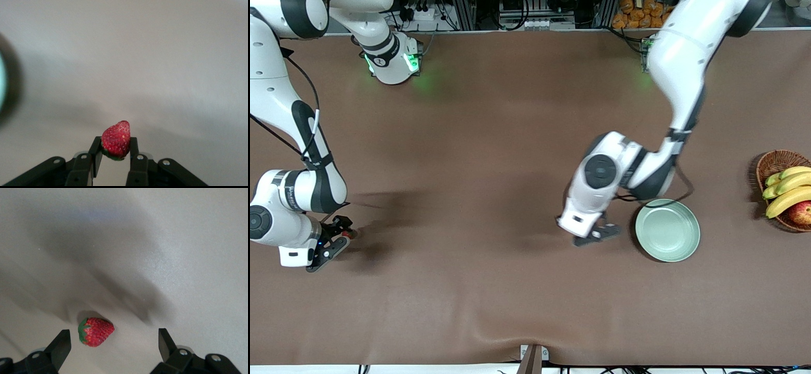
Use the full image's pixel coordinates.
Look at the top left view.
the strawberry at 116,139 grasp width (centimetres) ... 3
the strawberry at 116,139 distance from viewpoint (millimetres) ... 138
